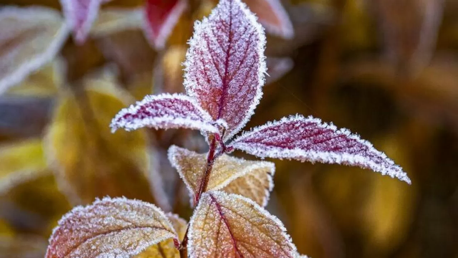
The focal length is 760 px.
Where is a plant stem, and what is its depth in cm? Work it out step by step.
Pixel: (200, 190)
Edge pixels: (181, 257), (216, 137)
Apparent span = √((216 - 181)² + (257 - 137)²) = 125 px
Actual span ≈ 3.7 cm
Depth = focal length × actual span / apparent span = 760 × 3.7 / 125 = 22.5 cm
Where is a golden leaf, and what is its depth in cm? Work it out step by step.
Pixel: (110, 229)
Edge pixels: (49, 239), (168, 221)
Apparent span = √((168 - 49)² + (239 - 221)²) = 120 px
Actual span ≈ 3.6 cm
Depth = focal length × actual span / apparent span = 760 × 3.6 / 120 = 22.8 cm
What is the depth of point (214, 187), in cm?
23.4
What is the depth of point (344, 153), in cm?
20.7
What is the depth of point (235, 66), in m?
0.22
